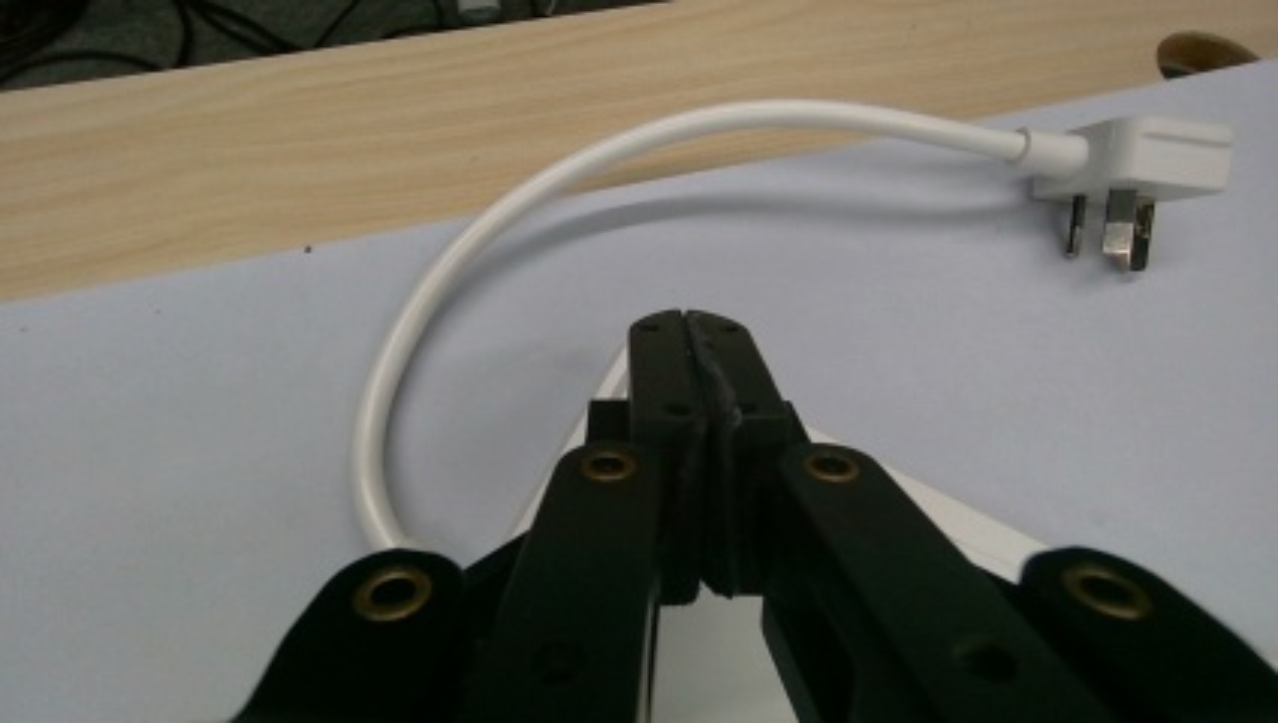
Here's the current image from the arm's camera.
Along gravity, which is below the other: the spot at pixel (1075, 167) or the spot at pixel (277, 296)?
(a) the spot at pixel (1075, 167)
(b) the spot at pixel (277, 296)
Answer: (b) the spot at pixel (277, 296)
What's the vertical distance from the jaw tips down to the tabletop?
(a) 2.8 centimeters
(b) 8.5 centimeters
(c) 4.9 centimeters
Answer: (c) 4.9 centimeters
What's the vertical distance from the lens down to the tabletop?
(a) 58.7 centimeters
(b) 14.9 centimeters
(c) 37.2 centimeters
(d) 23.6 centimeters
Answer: (b) 14.9 centimeters
